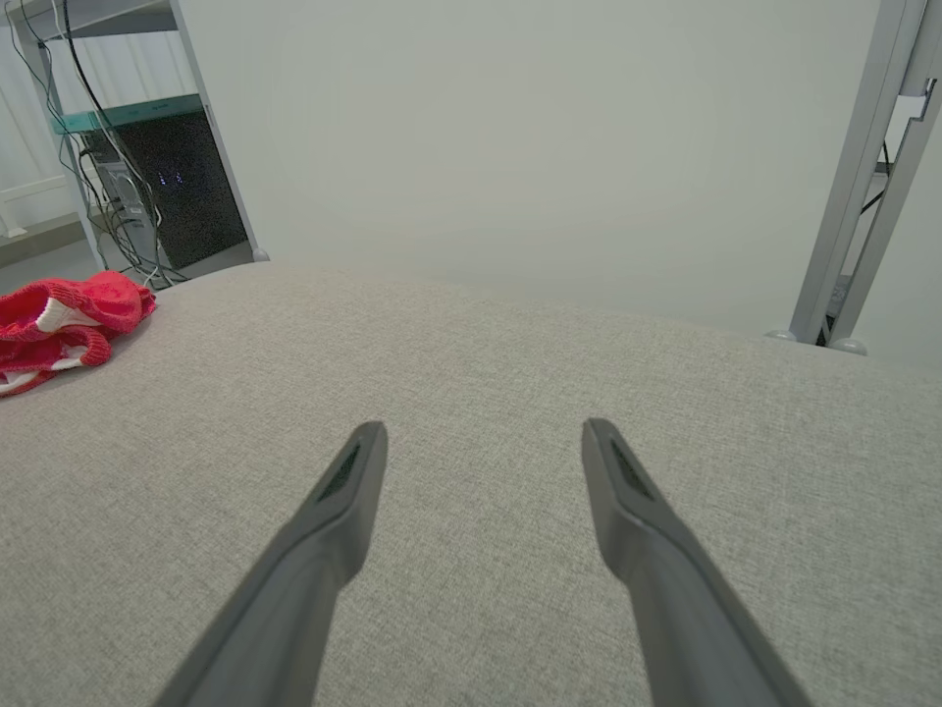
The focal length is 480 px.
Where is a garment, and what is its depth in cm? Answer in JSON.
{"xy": [22, 340], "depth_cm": 32.0}
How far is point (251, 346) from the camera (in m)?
0.36
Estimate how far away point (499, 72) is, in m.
0.59
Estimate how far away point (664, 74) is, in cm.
50.5
